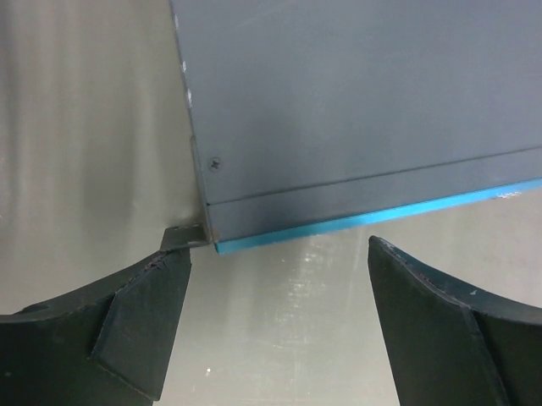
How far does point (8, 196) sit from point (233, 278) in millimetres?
109

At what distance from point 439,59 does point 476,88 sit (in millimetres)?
24

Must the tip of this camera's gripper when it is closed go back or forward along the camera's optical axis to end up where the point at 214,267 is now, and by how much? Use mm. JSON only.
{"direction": "forward", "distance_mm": 23}

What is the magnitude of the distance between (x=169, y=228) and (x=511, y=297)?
0.765 feet

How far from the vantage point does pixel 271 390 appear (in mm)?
190

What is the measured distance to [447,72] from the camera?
145mm

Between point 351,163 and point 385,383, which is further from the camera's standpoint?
point 385,383

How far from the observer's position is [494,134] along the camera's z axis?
0.510 feet

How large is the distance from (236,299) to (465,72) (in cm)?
15.7

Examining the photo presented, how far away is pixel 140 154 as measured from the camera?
0.16 meters

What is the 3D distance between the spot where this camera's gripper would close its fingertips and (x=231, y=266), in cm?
3.8

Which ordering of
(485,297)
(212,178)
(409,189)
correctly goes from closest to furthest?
(485,297) → (212,178) → (409,189)

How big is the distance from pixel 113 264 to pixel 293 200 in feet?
0.31

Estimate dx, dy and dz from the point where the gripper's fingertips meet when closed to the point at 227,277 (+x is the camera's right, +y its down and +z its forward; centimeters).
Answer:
(-2.6, 2.0, 2.5)

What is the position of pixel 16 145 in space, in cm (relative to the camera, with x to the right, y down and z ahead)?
(-11.3, -2.5, 14.3)

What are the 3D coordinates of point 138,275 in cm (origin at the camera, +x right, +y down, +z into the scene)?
(-4.2, 2.2, 10.0)

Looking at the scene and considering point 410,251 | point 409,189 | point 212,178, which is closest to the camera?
point 212,178

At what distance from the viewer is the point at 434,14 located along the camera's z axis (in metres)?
0.14

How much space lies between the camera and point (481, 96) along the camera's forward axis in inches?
5.95

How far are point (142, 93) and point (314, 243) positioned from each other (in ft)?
0.38

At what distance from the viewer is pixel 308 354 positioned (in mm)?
193

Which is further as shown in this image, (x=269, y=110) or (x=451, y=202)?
(x=451, y=202)

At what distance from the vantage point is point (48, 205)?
149 millimetres

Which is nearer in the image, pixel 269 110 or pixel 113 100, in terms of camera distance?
pixel 269 110

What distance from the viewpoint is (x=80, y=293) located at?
0.285 feet

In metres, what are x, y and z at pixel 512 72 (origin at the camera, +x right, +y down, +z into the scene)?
(0.112, -0.062, 0.154)

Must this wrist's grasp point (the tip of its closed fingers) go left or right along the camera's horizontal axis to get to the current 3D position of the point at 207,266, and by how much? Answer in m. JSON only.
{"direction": "left", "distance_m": 0.036}
